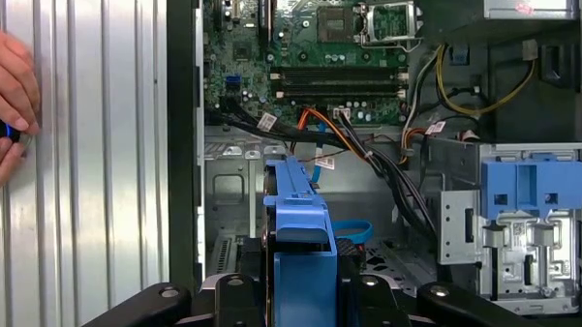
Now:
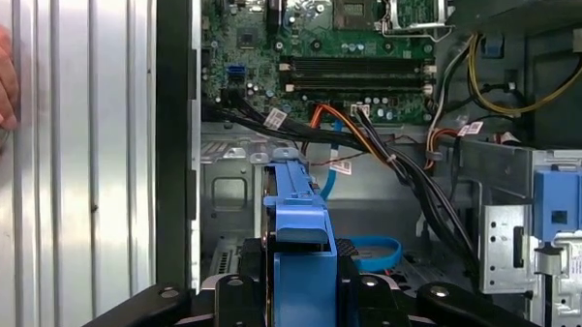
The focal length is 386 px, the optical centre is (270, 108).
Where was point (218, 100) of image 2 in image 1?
[217, 106]
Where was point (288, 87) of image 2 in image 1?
[278, 94]
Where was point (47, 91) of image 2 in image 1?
[65, 100]
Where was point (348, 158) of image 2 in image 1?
[331, 155]
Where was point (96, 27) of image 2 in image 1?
[108, 42]
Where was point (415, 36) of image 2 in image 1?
[390, 47]
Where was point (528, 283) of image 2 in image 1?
[477, 255]
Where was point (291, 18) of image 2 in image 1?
[281, 33]
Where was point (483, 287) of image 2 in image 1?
[440, 259]
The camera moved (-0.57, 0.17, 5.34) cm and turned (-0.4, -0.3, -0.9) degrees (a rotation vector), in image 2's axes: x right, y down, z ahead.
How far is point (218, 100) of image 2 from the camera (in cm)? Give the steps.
In image 1: (217, 106)
Lens distortion: small
Without the rotation = (217, 106) rotated by (0.4, 0.3, 0.9) degrees = (219, 102)
Parallax in y = 102 - 100 = 2 px, too small to triangulate
Depth ≈ 38.2 cm
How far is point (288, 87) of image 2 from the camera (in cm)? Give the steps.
In image 1: (278, 94)
Lens distortion: small
Without the rotation = (278, 94) rotated by (0.4, 0.3, 0.9) degrees = (280, 91)
Parallax in x = 280 - 288 = -8 px, too small to triangulate
Depth ≈ 37.4 cm
